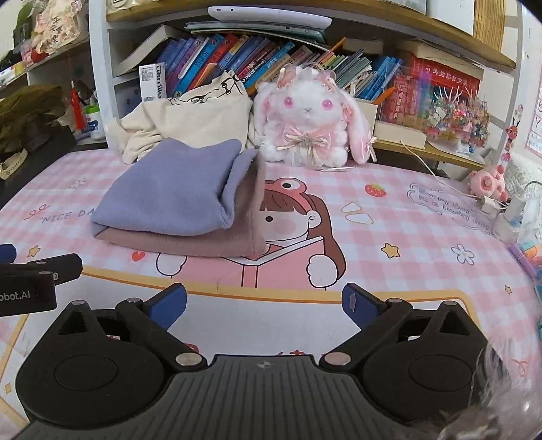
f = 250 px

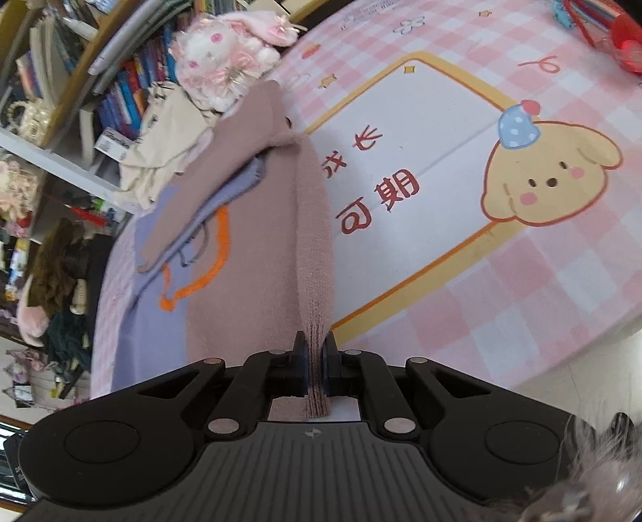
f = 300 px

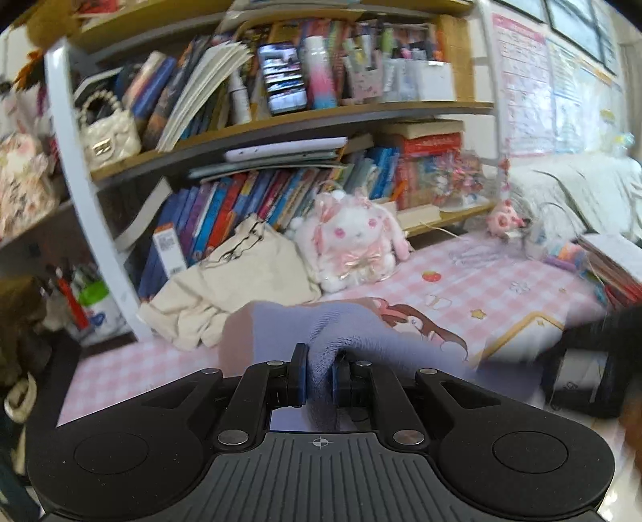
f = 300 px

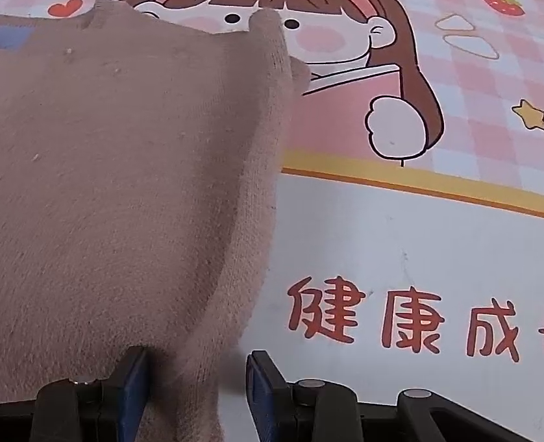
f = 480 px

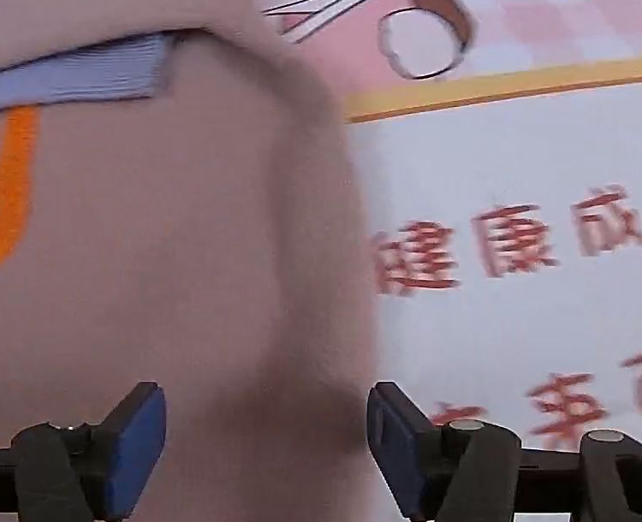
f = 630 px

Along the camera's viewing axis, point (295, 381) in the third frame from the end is 9.5 centimeters out.
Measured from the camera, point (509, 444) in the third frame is 5.0 centimeters away.
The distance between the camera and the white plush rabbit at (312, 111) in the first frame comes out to 36.6 centimeters.
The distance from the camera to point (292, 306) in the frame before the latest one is 18.5 centimeters.
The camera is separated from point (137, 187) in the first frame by 27.2 centimeters.
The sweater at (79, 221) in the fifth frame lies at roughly 22.0 centimeters from the camera.
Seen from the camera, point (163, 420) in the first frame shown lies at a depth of 3.5 centimeters.
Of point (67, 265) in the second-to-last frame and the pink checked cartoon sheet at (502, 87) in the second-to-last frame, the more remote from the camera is the pink checked cartoon sheet at (502, 87) in the second-to-last frame.
